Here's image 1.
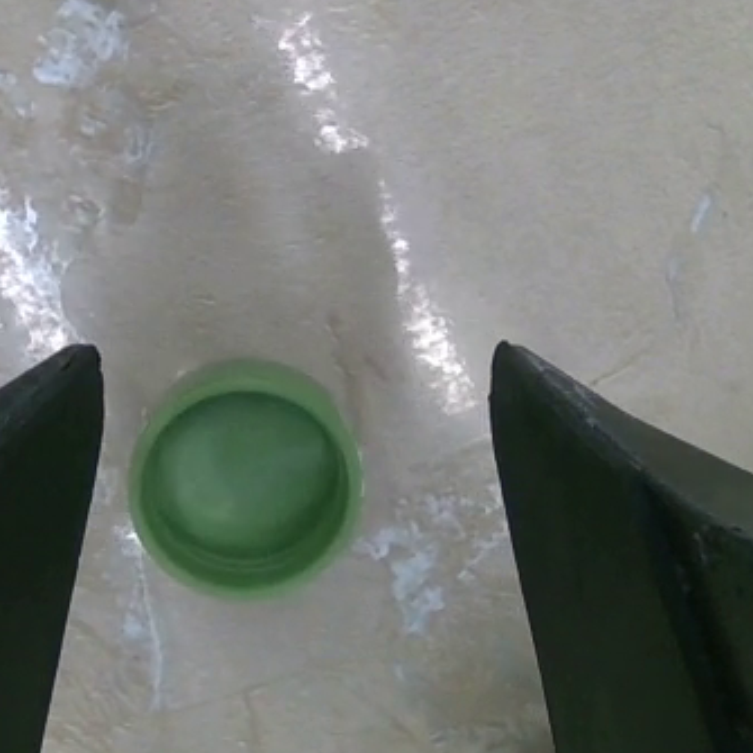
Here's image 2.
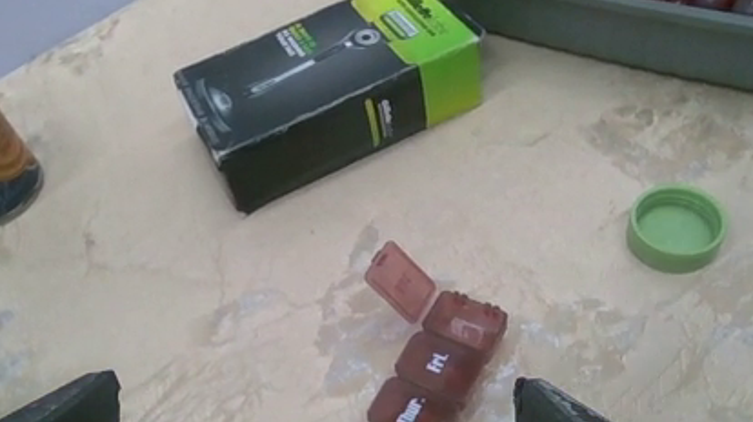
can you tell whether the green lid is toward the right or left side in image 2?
right
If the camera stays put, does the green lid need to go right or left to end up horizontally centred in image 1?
right
